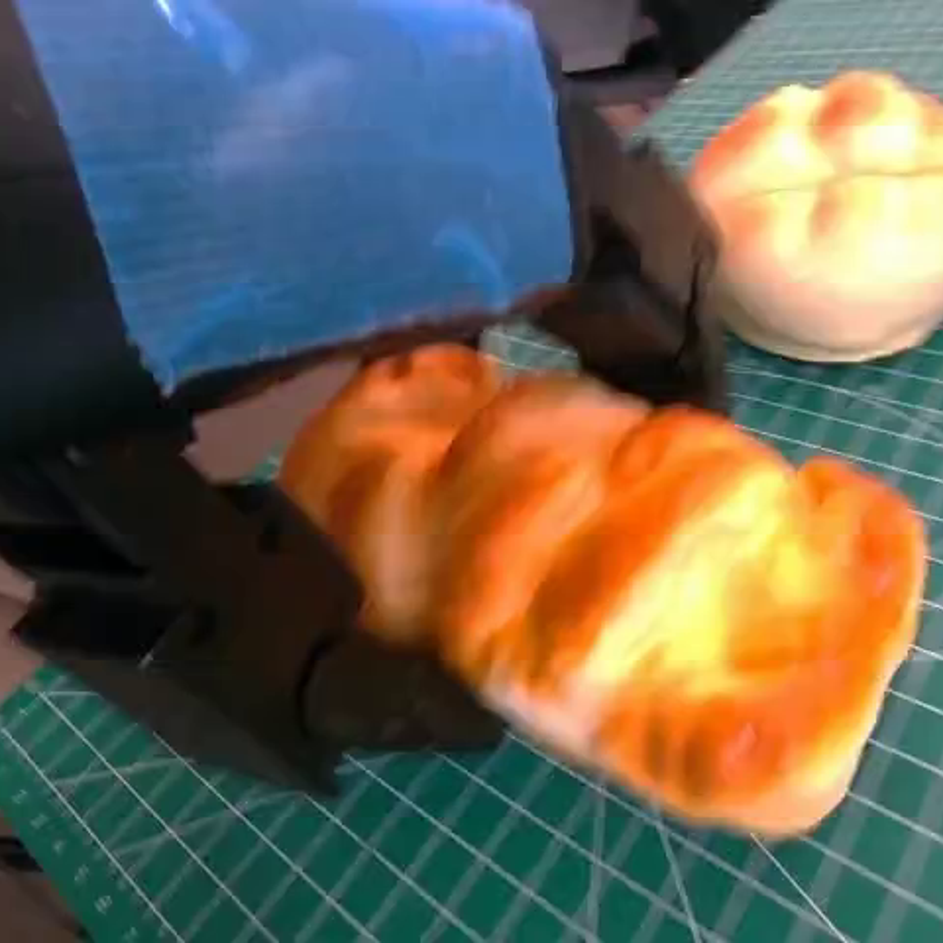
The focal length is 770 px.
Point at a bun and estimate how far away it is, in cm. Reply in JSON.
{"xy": [853, 207], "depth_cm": 16.5}
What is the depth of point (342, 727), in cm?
8.7
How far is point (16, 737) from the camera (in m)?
0.172
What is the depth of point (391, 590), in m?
0.104
